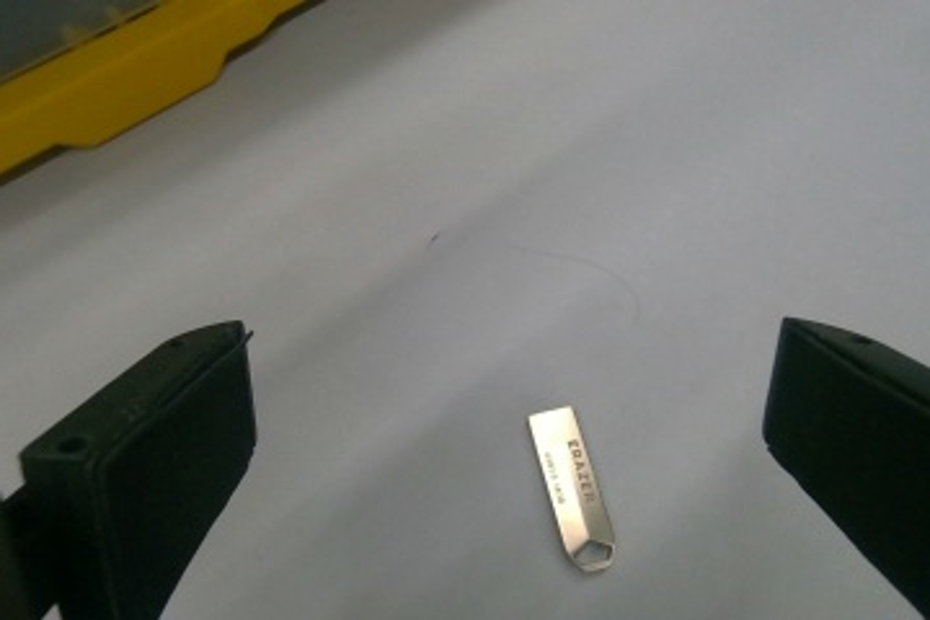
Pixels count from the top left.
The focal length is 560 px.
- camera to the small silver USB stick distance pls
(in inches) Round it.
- I'd say 5 inches.
